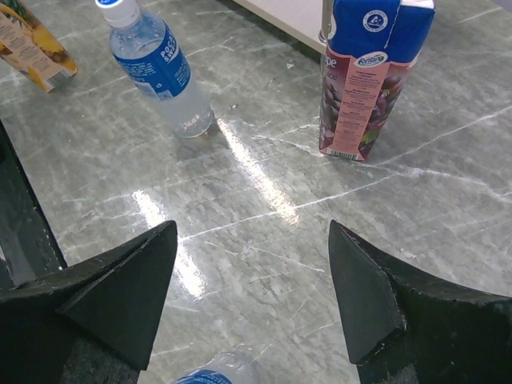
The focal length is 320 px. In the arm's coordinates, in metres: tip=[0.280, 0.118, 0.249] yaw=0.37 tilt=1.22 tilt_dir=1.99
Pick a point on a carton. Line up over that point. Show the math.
Carton: at (378, 36)
Spot straight below the gripper: (286, 272)
Gap right in the picture ≈ 0.081 m
Gap up in the picture ≈ 0.143 m
Picture right, in the arm's axes = (cos(yaw), sin(yaw)) = (cos(0.37), sin(0.37)) = (0.932, 0.362)
Picture up, in the arm's axes = (-sin(yaw), cos(yaw)) = (-0.362, 0.932)
Move = gap right · picture right + gap up · picture up = 0.081 · (0.932, 0.362) + 0.143 · (-0.362, 0.932) = (0.024, 0.163) m
Target = tip + move = (0.280, 0.118) + (0.024, 0.163) = (0.304, 0.281) m
Distance to move = √(0.024² + 0.163²) = 0.165 m
Lined up already (within 0.02 m)? 0.165 ≥ 0.02, so no
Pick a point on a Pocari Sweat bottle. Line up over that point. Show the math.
Pocari Sweat bottle: at (145, 47)
Spot straight below the gripper: (286, 272)
Gap right in the picture ≈ -0.118 m
Gap up in the picture ≈ 0.193 m
Picture right, in the arm's axes = (cos(yaw), sin(yaw)) = (cos(0.37), sin(0.37)) = (0.932, 0.362)
Picture up, in the arm's axes = (-sin(yaw), cos(yaw)) = (-0.362, 0.932)
Move = gap right · picture right + gap up · picture up = -0.118 · (0.932, 0.362) + 0.193 · (-0.362, 0.932) = (-0.180, 0.137) m
Target = tip + move = (0.280, 0.118) + (-0.180, 0.137) = (0.100, 0.255) m
Distance to move = √((-0.180)² + 0.137²) = 0.226 m
Lined up already (within 0.02 m)? 0.226 ≥ 0.02, so no
